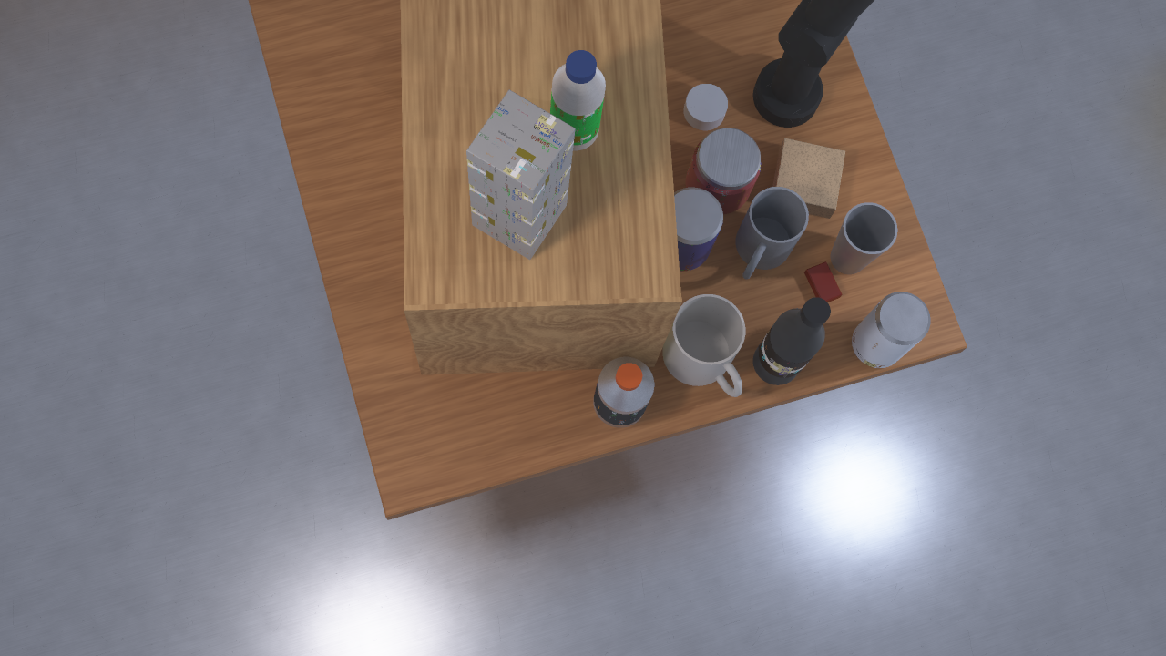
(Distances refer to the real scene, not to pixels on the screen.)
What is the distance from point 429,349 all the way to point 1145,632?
141.1cm

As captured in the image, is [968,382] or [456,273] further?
[968,382]

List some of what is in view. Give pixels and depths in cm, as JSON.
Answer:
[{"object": "bottle", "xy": [623, 392], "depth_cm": 154.2}, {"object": "cup", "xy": [865, 234], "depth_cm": 169.8}]

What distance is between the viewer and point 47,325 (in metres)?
2.289

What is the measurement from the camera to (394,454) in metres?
1.629

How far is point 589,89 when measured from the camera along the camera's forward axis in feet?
4.348

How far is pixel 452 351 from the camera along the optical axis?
155.2 cm

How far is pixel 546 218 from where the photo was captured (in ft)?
4.438

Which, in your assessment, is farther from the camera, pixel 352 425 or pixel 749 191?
pixel 352 425

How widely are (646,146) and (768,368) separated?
0.343 meters

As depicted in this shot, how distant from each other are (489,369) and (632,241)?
317 millimetres

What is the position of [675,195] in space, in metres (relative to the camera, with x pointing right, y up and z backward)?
(0.112, 0.160, -1.620)

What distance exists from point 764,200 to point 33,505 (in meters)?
1.331

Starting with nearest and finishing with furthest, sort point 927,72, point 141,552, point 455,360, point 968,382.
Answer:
point 455,360 → point 141,552 → point 968,382 → point 927,72

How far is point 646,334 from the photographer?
1523 mm

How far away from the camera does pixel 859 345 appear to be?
166.3 cm

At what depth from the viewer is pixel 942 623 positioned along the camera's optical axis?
223.3cm

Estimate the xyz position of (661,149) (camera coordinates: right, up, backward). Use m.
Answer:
(0.085, 0.192, -1.447)
